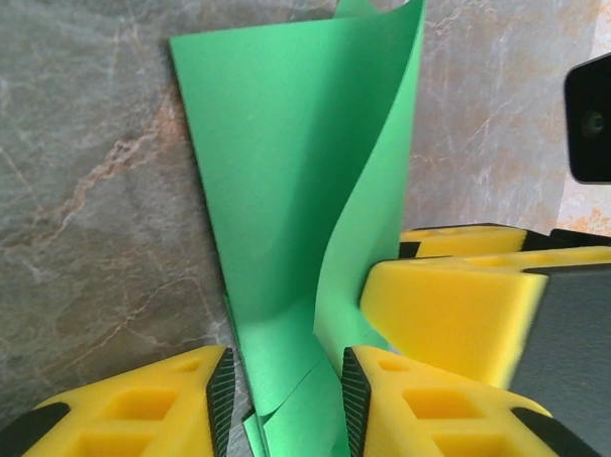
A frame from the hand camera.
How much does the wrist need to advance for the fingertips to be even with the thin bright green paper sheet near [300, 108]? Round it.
3 cm
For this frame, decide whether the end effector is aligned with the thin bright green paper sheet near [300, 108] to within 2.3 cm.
No
